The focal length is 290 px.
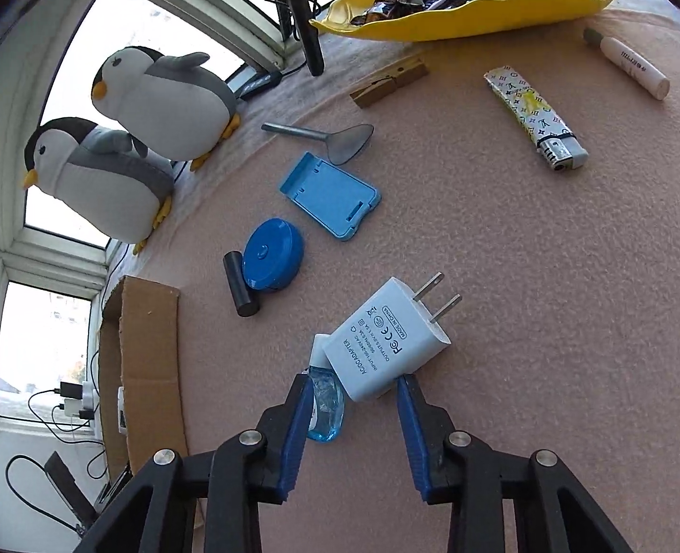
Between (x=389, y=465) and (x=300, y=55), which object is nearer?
(x=389, y=465)

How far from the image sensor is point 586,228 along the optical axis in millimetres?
97

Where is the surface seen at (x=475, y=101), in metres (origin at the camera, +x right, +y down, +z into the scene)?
(0.081, -0.111, 0.144)

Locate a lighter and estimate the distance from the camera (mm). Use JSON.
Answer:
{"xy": [534, 117], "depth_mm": 112}

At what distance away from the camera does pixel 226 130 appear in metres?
0.324

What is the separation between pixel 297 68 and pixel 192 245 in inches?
9.34

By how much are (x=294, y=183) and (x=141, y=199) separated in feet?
1.016

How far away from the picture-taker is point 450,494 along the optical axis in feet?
0.180

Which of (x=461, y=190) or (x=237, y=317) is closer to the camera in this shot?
(x=461, y=190)

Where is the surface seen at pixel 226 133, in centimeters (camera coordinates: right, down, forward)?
(-14.4, -18.5, 32.5)

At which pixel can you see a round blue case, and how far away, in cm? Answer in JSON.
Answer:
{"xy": [271, 257], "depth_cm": 18.6}

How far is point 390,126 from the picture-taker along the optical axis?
176mm

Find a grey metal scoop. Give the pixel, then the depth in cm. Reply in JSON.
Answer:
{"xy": [333, 139], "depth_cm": 19.5}

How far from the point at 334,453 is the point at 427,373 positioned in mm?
70

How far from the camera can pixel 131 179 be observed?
1.096 feet

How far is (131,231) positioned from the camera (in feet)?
1.296

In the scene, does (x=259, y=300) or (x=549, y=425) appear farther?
(x=259, y=300)

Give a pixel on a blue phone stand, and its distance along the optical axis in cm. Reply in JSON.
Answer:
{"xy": [332, 196], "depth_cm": 18.2}

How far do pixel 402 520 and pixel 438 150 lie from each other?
0.654 feet

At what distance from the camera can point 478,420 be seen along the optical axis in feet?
0.344

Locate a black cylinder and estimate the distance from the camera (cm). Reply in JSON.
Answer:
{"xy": [240, 285], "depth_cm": 19.8}

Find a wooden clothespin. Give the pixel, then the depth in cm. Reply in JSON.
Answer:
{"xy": [391, 83], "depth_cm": 17.7}

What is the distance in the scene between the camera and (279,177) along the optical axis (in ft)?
0.752
